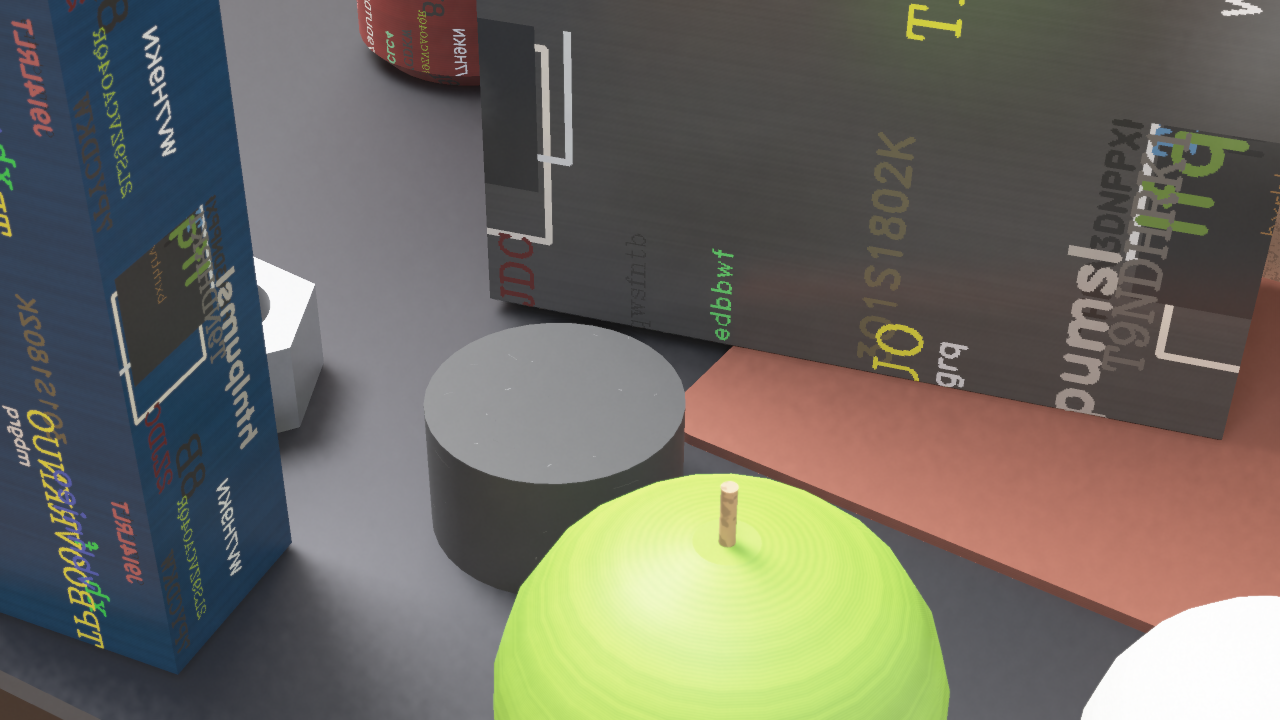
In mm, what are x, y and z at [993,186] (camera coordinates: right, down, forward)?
(68, -33, 367)

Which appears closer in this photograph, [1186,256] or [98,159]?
[98,159]

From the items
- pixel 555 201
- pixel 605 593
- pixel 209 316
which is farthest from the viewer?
pixel 555 201

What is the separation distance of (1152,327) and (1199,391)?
1.7 centimetres

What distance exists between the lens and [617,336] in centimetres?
37.0

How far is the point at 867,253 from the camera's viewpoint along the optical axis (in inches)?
15.14

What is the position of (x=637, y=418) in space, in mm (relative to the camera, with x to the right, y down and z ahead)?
(0, 11, 349)

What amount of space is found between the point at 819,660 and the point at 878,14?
0.142m

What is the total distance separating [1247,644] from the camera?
0.869 ft

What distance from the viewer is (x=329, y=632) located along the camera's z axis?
0.343 meters

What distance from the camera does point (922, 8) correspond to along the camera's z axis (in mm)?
350

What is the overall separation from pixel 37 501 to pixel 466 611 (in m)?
0.078

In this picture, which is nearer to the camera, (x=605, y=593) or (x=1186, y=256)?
(x=605, y=593)

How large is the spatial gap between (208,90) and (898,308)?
15.4 centimetres

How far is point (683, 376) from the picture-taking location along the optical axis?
40.5 centimetres

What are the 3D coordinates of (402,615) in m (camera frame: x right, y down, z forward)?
(-0.043, 0.046, 0.347)

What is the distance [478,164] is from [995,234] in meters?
0.150

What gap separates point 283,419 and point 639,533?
0.135 m

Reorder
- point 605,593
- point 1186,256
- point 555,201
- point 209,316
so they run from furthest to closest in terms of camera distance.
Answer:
1. point 555,201
2. point 1186,256
3. point 209,316
4. point 605,593

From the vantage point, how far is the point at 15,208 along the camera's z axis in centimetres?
28.3

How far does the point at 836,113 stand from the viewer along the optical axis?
1.209 ft

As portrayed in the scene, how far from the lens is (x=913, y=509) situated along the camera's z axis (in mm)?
368
